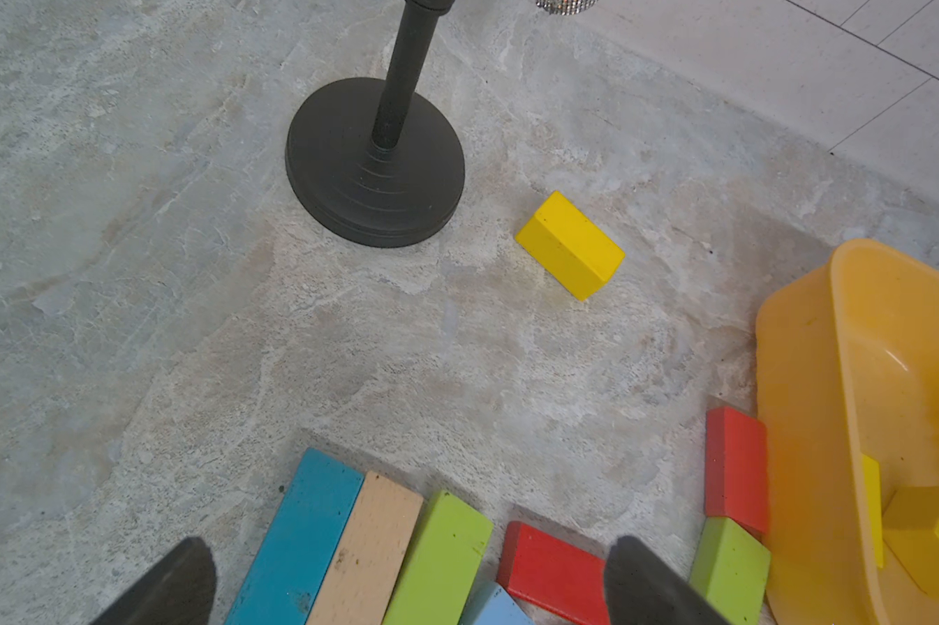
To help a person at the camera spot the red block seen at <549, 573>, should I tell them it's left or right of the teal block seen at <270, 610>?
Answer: right
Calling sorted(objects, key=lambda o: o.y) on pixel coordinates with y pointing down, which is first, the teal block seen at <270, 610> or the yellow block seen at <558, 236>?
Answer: the yellow block
